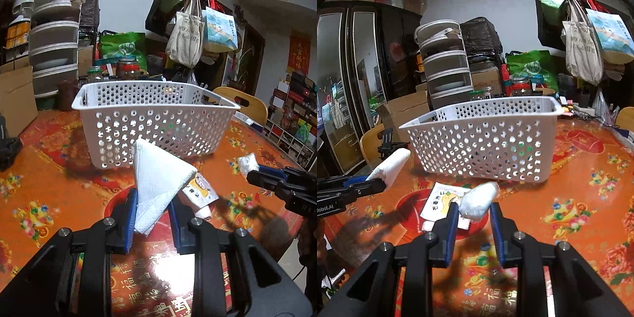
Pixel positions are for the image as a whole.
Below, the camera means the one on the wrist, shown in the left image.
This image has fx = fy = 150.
<question>Is the spot at pixel <51, 251> or is the folded white paper towel at <156, 180> the farther one from the camera?</question>
<answer>folded white paper towel at <156, 180></answer>
<question>Checking: how far is the spot at pixel <135, 281> from my camera right now (centimetres)?</question>
<answer>14.2</answer>
<question>Of the spot at pixel <25, 126> and the spot at pixel <198, 83>, which is a longer way from the camera?</question>
<answer>spot at pixel <198, 83></answer>
<question>Tell me how far into the scene the spot at pixel <99, 224> sits, measured from the camera. Measure in centimetres.</question>
<answer>7.3</answer>
<question>By how much does the camera's distance to the spot at pixel <177, 100> exceed its distance to the spot at pixel <77, 97> (centimetres)?</question>
<answer>24.5</answer>
<question>how far between the folded white paper towel at <156, 180> and the spot at pixel <198, 83>
Measure in centimetres.</question>
<answer>143.7</answer>
<question>How far are the spot at pixel <99, 224> and the spot at pixel <51, 251> from each other (centimetres)?</question>
<answer>3.3</answer>
<question>Could you tell me how far apart the spot at pixel <77, 97> and the spot at pixel <135, 281> really are (centimetres)?</question>
<answer>30.3</answer>
